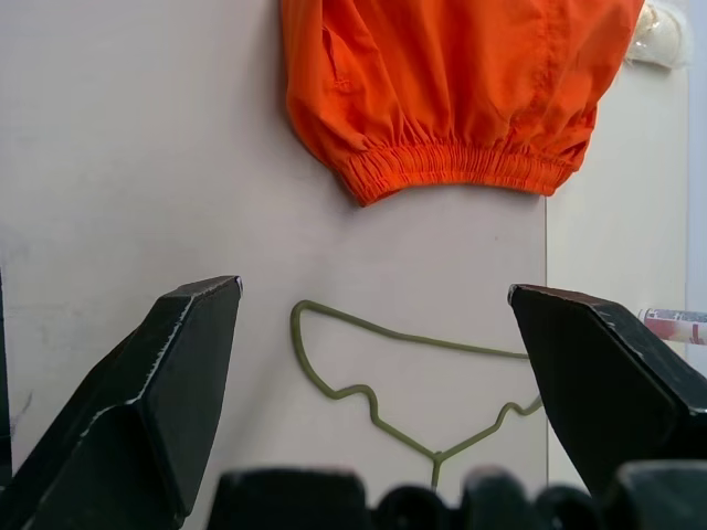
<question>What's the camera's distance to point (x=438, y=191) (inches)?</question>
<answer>Around 11.7 in.</answer>
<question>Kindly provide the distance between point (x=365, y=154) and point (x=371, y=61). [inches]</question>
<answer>Around 1.9 in.</answer>
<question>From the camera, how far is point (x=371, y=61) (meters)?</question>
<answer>Around 0.234 m.</answer>
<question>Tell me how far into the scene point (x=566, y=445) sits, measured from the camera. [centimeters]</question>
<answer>Around 7.9 cm.</answer>
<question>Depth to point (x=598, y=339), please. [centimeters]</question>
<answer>Around 7.0 cm.</answer>
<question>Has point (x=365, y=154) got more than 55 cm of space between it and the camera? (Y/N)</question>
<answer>N.</answer>
